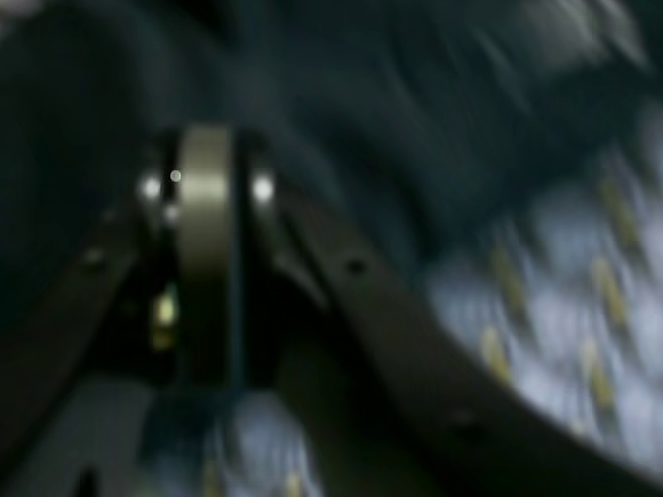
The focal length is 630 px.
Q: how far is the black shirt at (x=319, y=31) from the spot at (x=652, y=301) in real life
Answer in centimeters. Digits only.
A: 13.5
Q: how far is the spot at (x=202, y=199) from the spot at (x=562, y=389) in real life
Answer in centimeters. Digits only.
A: 15.3
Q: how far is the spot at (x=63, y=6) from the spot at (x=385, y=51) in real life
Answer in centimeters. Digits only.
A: 12.1
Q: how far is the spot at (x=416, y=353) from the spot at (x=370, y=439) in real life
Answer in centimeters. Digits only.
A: 1.0
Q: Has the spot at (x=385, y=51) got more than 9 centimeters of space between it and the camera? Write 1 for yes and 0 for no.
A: 1
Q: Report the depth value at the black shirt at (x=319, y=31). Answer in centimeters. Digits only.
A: 21.6
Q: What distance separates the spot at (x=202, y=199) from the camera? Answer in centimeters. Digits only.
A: 9.2
